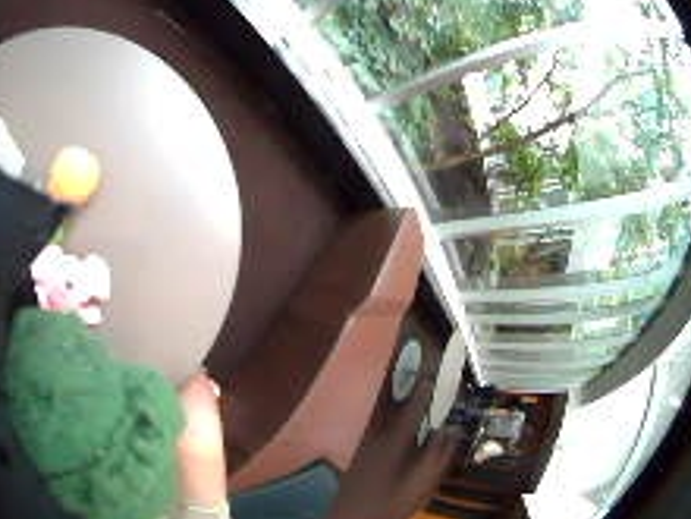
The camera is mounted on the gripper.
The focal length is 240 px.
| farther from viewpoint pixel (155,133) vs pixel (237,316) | pixel (237,316) |
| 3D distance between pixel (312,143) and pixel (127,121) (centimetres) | 110.9 |
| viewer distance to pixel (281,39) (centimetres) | 78.3 |
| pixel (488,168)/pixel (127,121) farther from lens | pixel (488,168) |
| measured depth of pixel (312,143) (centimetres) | 128.7 |
